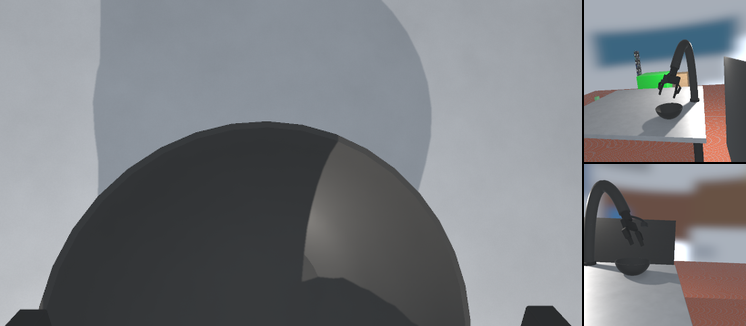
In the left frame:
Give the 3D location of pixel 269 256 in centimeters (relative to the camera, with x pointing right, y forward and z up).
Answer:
(-1.3, 25.5, -5.8)

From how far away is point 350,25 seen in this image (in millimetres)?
286

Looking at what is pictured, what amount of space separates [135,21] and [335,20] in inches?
5.30

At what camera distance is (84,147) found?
25.0 cm

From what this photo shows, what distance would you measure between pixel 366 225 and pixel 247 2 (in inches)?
6.63

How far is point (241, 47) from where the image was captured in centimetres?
27.2

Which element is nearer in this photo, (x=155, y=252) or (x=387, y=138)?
(x=155, y=252)

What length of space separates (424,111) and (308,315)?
0.526ft

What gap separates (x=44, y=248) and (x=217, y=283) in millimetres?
104

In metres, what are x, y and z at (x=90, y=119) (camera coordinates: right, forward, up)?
(-0.124, 0.252, 0.027)

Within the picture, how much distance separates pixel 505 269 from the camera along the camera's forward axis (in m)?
0.28

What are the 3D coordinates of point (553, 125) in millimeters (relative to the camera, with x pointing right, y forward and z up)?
(195, 302, 28)

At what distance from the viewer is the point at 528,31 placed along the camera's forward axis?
0.31m

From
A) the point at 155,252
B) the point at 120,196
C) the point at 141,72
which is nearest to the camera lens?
the point at 120,196

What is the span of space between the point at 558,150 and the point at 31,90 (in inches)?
14.23

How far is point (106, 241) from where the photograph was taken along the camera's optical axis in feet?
0.66

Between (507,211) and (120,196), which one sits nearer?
(120,196)

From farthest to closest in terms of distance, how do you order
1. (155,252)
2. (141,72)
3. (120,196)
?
(141,72)
(155,252)
(120,196)

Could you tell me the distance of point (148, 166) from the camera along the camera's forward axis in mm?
187

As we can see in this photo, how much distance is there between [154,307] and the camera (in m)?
0.23

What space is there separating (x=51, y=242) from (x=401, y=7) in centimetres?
27.9

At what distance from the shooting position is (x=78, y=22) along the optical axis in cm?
25.8

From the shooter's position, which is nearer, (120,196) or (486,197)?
(120,196)
